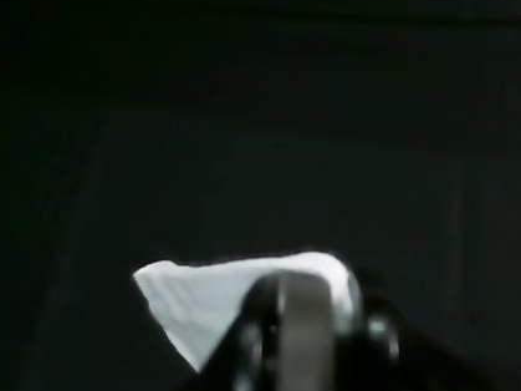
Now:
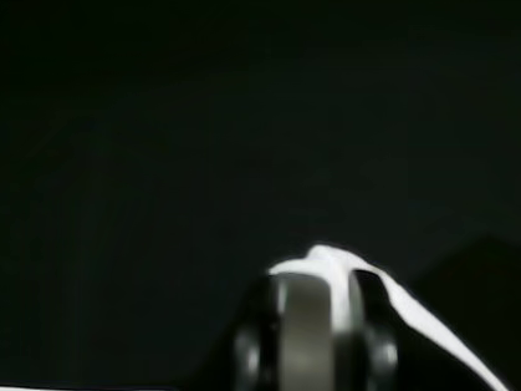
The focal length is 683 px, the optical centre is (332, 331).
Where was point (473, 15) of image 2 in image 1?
[374, 116]
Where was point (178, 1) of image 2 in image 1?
[170, 51]
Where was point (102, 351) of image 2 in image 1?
[75, 279]
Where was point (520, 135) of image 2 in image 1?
[393, 196]
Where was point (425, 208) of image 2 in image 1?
[327, 228]
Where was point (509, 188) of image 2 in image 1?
[382, 226]
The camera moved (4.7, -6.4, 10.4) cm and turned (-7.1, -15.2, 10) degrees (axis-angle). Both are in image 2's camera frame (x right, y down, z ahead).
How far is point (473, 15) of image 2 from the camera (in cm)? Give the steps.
Same point in image 1: (374, 116)
Lens distortion: small
Without the rotation = (374, 116) rotated by (7.1, 15.2, -10) degrees = (519, -16)
Disparity in x = 519 − 473 = 46 px
Pixels from centre = 519 − 332 = 187 px
Depth = (focal length × move right − pixels from centre × move ahead) / disparity = (683 × 4.7 − 187 × 10.4) / 46 = (3210.1 − 1944.8) / 46 = 1265.3 / 46 = 27.5 cm
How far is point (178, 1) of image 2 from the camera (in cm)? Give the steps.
Same point in image 1: (170, 51)
Lens distortion: small
Without the rotation = (170, 51) rotated by (7.1, 15.2, -10) degrees = (295, -23)
Disparity in x = 295 − 178 = 117 px
Pixels from centre = 295 − 332 = -37 px
Depth = (focal length × move right − pixels from centre × move ahead) / disparity = (683 × 4.7 − (-37) × 10.4) / 117 = (3210.1 − (-384.8)) / 117 = 3594.9 / 117 = 30.7 cm
